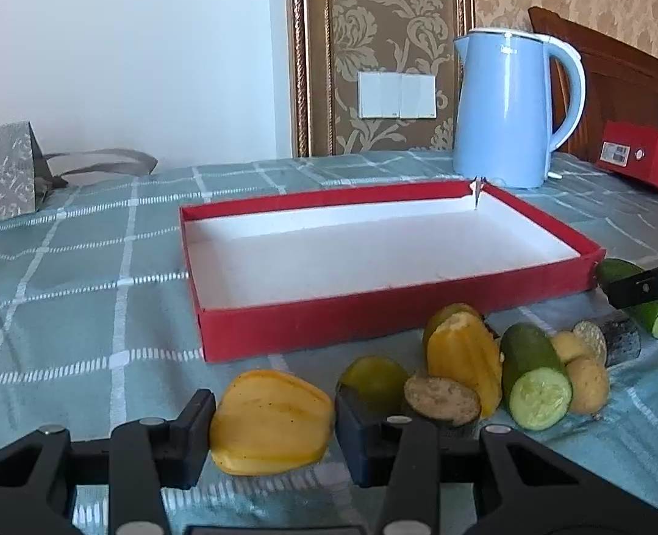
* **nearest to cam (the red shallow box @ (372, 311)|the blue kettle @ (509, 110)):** red shallow box
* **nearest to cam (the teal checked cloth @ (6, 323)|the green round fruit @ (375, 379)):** green round fruit
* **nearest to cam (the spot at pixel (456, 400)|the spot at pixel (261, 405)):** spot at pixel (261, 405)
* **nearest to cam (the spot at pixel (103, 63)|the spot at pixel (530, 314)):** spot at pixel (530, 314)
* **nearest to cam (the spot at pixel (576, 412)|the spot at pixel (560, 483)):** spot at pixel (560, 483)
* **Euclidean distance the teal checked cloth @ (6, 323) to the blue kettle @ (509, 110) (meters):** 0.648
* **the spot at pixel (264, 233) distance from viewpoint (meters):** 0.408
